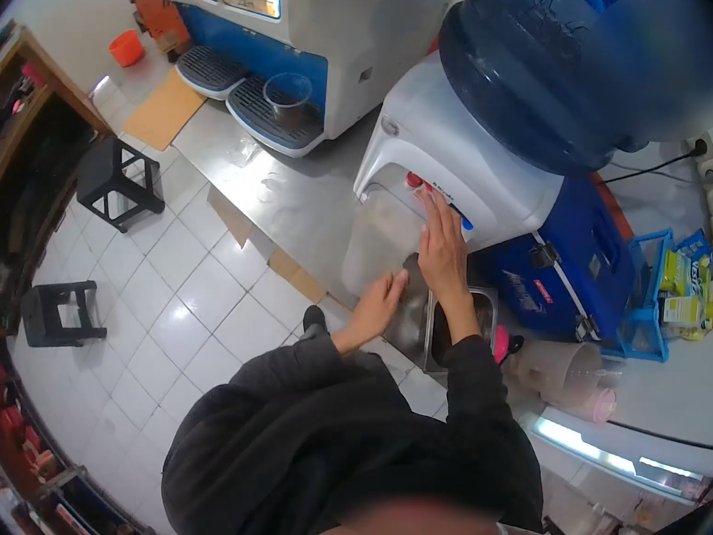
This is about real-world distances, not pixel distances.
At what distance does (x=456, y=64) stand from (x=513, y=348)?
0.639 m

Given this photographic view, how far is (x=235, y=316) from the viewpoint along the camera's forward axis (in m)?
1.304

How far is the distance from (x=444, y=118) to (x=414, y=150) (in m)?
0.067

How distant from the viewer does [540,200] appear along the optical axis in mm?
315

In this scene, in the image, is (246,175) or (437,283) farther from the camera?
(246,175)

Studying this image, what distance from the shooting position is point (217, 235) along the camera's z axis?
132.4cm

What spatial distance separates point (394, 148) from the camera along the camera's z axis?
1.227 feet

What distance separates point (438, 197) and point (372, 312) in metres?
0.185

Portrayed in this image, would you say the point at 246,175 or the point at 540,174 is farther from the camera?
the point at 246,175

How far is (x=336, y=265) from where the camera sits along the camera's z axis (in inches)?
23.69

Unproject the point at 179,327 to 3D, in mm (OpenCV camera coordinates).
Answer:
(-923, 312, 1244)

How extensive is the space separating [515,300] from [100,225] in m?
2.086

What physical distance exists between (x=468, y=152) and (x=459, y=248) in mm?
138

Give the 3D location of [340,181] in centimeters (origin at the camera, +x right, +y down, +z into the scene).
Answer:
(-3.7, -19.3, 61.9)

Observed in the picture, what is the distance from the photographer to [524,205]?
0.310 m

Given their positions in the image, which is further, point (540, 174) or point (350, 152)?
point (350, 152)

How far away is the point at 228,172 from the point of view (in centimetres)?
58.5

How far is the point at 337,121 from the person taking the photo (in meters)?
0.502

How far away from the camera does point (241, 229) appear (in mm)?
1036

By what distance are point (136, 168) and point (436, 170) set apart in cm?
174.5

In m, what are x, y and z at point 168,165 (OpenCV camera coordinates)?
(-1.094, -0.593, 1.311)
